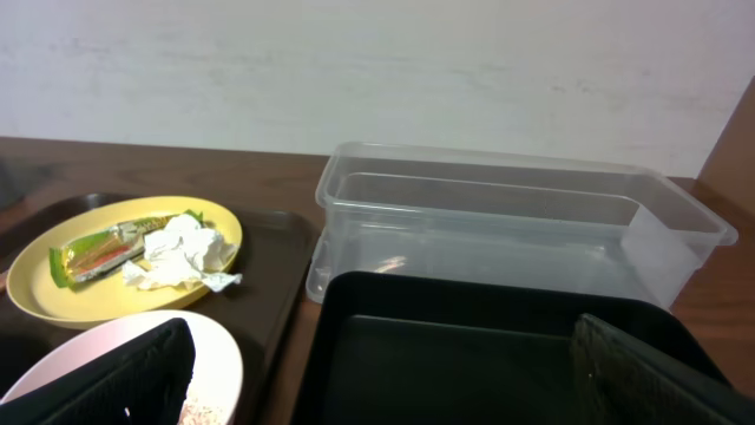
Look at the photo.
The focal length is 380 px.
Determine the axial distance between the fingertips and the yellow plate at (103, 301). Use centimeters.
Only counting the approach direction, the yellow plate at (103, 301) is forward of the fingertip plane by 18 centimeters.
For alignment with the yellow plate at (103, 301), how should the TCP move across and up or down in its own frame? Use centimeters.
The sideways and vertical offset from the gripper's axis to the yellow plate at (103, 301) is 23 centimeters to the left and 13 centimeters down.
